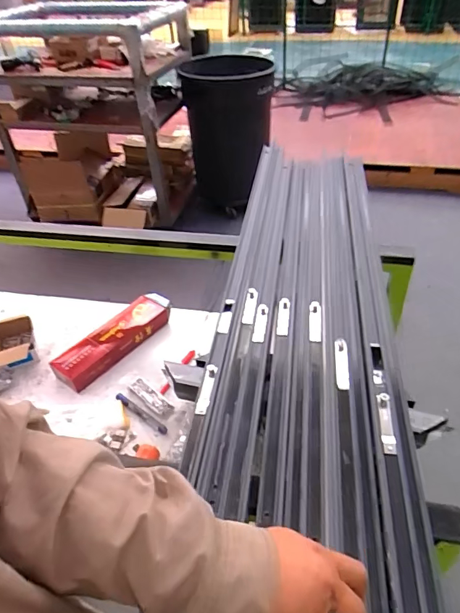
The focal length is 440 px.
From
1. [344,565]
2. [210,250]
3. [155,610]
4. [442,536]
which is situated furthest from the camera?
[210,250]

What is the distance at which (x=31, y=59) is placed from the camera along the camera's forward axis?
2.16 m

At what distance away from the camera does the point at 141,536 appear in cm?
31.1

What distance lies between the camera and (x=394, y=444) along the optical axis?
1.656 feet

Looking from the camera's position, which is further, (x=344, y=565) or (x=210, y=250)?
(x=210, y=250)

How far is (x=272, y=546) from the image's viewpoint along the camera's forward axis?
1.139ft

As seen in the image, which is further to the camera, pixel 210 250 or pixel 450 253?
pixel 450 253

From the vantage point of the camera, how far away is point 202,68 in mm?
2173

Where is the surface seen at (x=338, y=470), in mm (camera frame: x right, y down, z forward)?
(128, 193, 507)

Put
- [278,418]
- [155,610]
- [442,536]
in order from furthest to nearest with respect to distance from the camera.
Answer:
[278,418]
[442,536]
[155,610]

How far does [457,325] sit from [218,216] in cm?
147.1

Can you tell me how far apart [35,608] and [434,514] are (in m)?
0.41

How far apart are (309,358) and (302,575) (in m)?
0.33

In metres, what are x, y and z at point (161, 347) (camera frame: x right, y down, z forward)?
(-0.165, 0.099, 1.067)

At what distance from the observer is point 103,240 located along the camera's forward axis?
3.366ft

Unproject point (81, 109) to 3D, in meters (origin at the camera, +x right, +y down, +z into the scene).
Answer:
(-0.770, -1.027, 2.314)

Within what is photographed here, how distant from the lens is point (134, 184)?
2.58 metres

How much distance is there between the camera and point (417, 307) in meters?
1.92

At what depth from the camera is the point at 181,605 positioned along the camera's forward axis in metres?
0.31

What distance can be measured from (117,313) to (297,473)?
0.74 meters

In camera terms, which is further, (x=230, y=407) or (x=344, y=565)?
(x=230, y=407)

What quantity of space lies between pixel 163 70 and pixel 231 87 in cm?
36.0

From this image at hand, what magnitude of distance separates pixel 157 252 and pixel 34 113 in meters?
1.77
